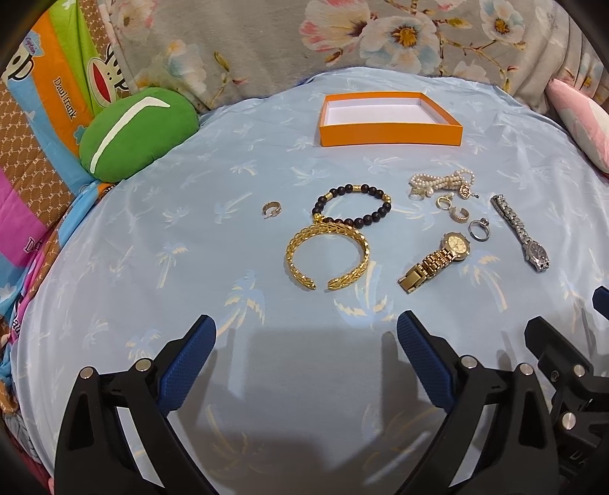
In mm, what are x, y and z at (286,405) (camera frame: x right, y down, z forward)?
(-10, 84, 104)

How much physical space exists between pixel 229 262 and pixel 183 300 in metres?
0.05

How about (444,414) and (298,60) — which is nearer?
(444,414)

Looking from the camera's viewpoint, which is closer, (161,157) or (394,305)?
(394,305)

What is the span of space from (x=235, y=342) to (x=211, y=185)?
8.77 inches

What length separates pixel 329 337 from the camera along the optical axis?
0.418ft

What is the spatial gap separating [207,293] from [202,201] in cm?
14.1

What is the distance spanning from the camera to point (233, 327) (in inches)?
5.59

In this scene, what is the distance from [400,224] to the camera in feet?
0.58

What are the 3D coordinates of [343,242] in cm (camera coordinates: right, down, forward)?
(2.9, -0.4, 17.5)

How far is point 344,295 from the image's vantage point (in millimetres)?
145

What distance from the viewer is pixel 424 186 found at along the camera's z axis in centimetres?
19.9

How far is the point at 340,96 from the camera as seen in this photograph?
41.0 centimetres

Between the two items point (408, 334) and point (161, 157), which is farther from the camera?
point (161, 157)

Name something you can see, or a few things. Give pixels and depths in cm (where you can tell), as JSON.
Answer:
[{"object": "silver ring", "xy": [479, 229]}, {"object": "pearl strand", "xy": [443, 183]}, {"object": "small ring", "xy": [271, 209]}, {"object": "silver watch", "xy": [522, 232]}, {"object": "green cushion", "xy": [137, 130], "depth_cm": 42.5}, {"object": "empty orange box", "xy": [392, 133], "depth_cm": 27.1}]

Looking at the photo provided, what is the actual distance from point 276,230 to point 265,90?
536 millimetres

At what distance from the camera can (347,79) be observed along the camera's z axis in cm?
44.6

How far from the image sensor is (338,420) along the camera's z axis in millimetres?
94
